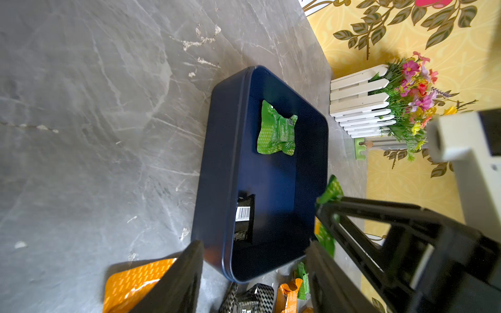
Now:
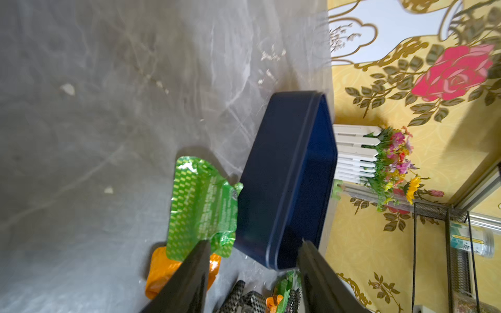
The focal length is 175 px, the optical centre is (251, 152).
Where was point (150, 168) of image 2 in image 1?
[65, 209]
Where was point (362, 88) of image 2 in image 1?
[353, 25]
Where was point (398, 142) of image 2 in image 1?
[410, 73]
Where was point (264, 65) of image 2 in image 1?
[190, 54]
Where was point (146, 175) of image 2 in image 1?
[63, 217]
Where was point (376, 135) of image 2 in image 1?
[382, 75]
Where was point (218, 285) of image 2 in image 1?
[207, 289]
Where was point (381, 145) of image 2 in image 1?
[391, 85]
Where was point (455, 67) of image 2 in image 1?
out of view
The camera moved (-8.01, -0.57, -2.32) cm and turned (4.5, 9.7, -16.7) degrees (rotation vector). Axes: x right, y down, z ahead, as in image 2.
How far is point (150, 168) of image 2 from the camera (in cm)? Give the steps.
In image 1: (65, 209)
Lens distortion: small
Without the rotation = (65, 209) rotated by (-4.5, -9.7, 16.7) degrees = (-32, 164)
Parallax in x = -32 - 150 = -182 px
Pixels from centre = -32 - 251 = -283 px
Depth = (focal length * move right - pixels from centre * move ahead) / parallax = (175 * (-8.01) - (-283) * (-2.32)) / (-182) = (-1401.75 - 656.56) / (-182) = -2058.31 / (-182) = 11.3 cm
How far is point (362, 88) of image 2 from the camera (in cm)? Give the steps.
In image 1: (353, 25)
Lens distortion: small, but non-square pixels can throw off triangulation
Depth: about 48.0 cm
